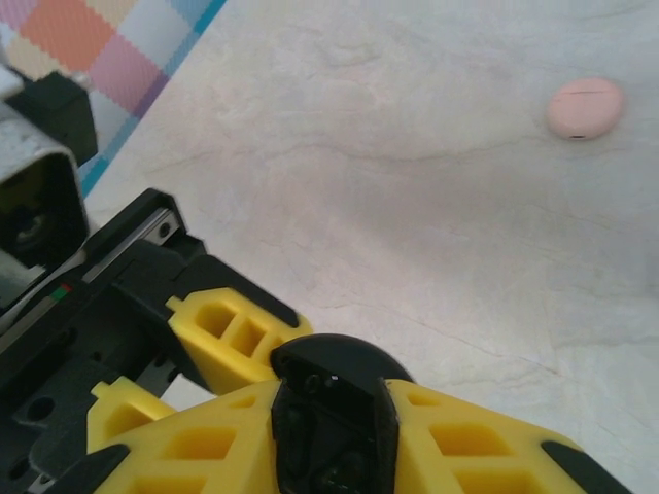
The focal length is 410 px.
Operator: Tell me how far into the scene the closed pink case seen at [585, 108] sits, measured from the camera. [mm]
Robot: approximately 305 millimeters
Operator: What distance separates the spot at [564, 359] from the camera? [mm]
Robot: approximately 275 millimeters
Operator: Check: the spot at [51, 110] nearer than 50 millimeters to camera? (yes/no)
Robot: no
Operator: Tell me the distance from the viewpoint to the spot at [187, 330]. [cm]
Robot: approximately 11.5 centimeters
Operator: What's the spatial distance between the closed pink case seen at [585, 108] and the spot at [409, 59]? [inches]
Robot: approximately 7.3 inches
